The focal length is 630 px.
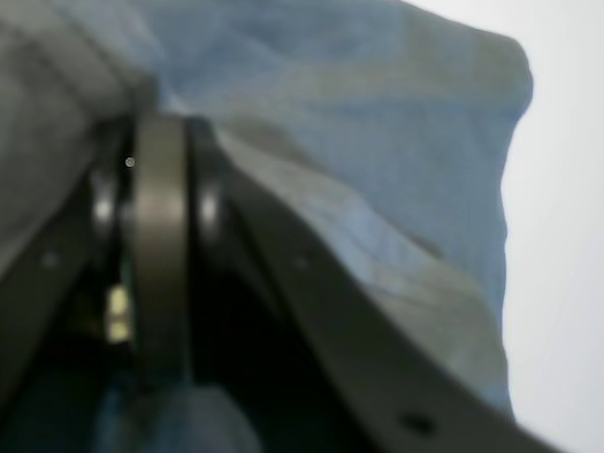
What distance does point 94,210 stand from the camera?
89 mm

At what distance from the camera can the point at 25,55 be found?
104 mm

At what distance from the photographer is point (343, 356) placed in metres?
0.069

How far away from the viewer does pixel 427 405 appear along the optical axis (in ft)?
0.215

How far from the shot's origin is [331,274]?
83mm

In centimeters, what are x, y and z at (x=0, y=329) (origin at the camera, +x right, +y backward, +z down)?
(-3.3, -6.5, 1.2)

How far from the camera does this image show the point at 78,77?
10.9 cm

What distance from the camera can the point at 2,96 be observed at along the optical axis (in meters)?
0.102

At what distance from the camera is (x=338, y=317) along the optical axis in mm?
76

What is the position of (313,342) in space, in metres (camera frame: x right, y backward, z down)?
(0.001, -0.071, 0.012)

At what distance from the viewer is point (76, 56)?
0.108m
